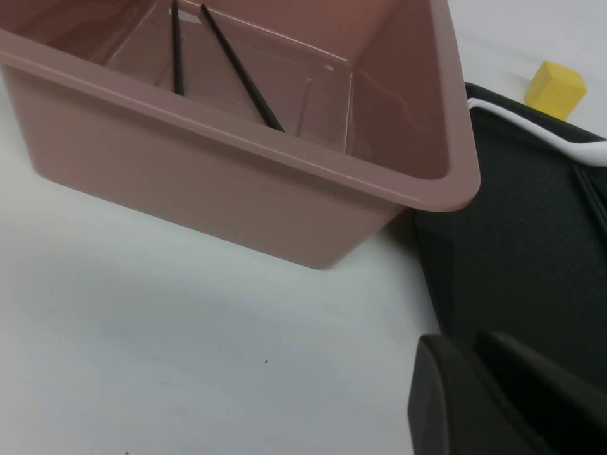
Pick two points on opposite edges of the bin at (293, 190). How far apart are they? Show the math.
Actual span ≈ 20.2 cm
Edges: (23, 134), (471, 134)
Apparent span = 471 − 23 = 448 px
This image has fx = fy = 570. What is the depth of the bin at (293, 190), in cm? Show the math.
Depth = focal length × actual span / apparent span = 570 × 20.2 / 448 = 25.7 cm
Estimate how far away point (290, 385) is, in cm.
24.8
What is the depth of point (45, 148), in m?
0.26
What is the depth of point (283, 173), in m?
0.23
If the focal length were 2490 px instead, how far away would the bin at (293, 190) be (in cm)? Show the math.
Depth = focal length × actual span / apparent span = 2490 × 20.2 / 448 = 112.3 cm
